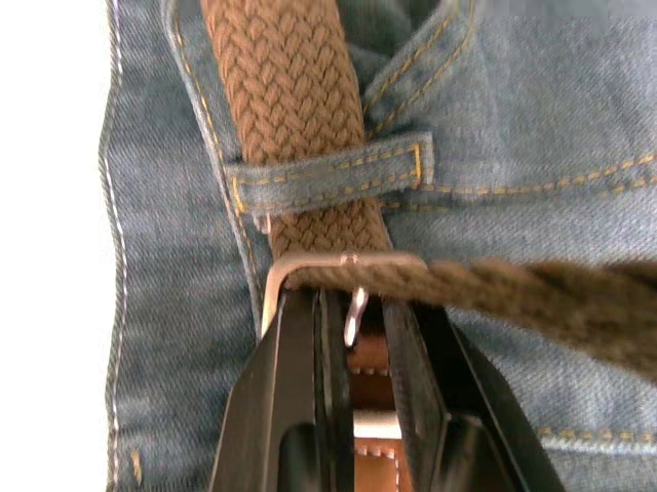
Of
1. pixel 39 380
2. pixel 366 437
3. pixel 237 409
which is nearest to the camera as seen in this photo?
pixel 237 409

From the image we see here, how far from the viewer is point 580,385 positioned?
0.320ft

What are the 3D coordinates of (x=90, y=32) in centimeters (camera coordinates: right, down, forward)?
(-8.0, -7.1, 13.6)

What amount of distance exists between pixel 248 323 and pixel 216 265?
1.8cm

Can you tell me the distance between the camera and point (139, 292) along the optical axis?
0.112m

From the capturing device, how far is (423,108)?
0.358 ft

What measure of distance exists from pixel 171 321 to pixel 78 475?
4.6 centimetres

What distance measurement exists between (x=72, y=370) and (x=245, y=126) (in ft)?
0.277

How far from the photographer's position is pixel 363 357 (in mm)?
95

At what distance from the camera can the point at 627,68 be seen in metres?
0.113

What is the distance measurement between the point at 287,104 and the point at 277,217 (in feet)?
0.089

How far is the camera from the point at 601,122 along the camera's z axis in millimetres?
112

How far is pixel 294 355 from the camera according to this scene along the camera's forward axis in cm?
6.6

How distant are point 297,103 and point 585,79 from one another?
84 mm

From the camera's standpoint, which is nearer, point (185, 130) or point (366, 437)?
point (366, 437)

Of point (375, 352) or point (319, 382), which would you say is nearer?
point (319, 382)

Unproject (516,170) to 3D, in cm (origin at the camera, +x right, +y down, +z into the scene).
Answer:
(5.2, -1.9, 11.0)

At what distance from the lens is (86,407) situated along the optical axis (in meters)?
0.110

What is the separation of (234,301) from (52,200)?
7.1 cm

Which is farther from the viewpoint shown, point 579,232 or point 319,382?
point 579,232

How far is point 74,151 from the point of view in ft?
0.424

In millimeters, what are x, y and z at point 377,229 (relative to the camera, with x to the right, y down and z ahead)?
(12, -3, 100)

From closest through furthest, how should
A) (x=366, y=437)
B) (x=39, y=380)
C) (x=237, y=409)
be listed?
(x=237, y=409), (x=366, y=437), (x=39, y=380)
